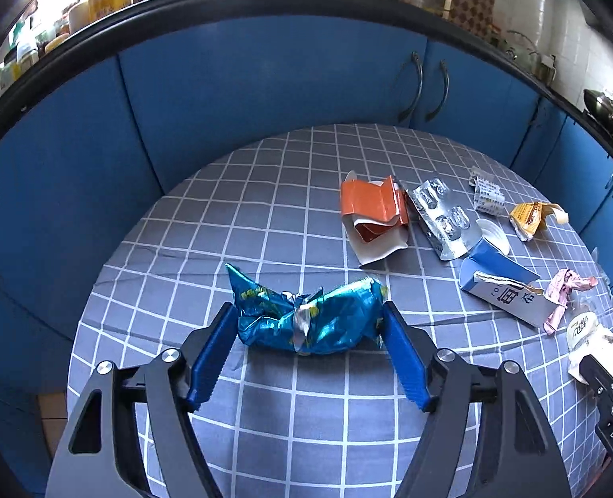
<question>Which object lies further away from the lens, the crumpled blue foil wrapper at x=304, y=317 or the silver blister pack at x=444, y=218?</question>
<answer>The silver blister pack is the farther one.</answer>
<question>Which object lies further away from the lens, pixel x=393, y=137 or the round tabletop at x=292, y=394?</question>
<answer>Pixel x=393, y=137 is the farther one.</answer>
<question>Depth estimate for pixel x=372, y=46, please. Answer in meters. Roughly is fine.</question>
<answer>0.21 meters from the camera.</answer>
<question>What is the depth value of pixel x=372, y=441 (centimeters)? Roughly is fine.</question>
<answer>Estimated at 9 centimeters.</answer>
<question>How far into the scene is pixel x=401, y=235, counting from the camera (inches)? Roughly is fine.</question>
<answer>Close to 6 inches.</answer>
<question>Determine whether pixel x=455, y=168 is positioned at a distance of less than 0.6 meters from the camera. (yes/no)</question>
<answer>yes</answer>
